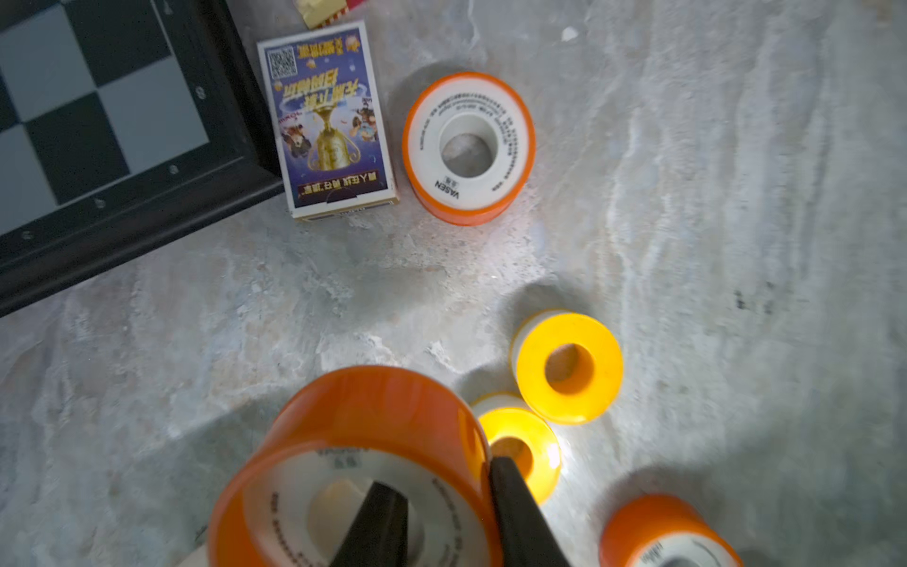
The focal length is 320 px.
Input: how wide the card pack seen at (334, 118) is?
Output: Roughly 5.9 centimeters.
